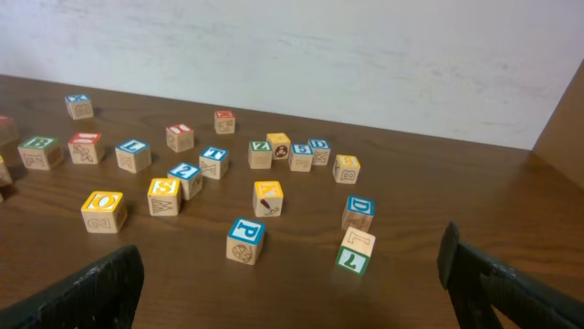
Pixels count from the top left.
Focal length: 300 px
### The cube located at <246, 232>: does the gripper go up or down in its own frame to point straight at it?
Down

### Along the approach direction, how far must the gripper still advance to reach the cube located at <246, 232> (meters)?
0.158 meters

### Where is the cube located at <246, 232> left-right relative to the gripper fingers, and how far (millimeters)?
Left by 42 millimeters

